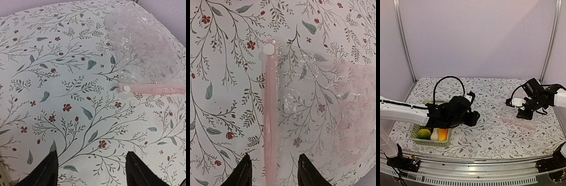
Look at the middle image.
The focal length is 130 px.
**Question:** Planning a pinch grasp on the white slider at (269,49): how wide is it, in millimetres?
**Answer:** 17 mm

